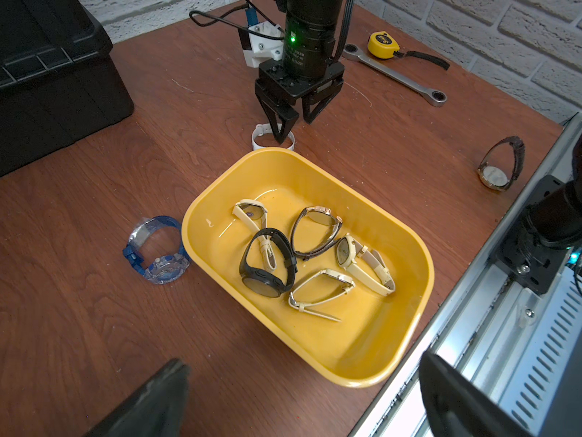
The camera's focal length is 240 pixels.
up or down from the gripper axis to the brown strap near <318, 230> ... down
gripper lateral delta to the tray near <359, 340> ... right by 0.057 m
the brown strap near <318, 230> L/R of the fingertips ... right
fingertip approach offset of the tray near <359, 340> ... 0.121 m
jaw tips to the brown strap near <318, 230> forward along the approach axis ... 0.219 m
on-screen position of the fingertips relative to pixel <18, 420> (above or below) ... above
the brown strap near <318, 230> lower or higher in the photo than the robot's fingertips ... higher
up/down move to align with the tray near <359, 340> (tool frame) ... down by 0.138 m
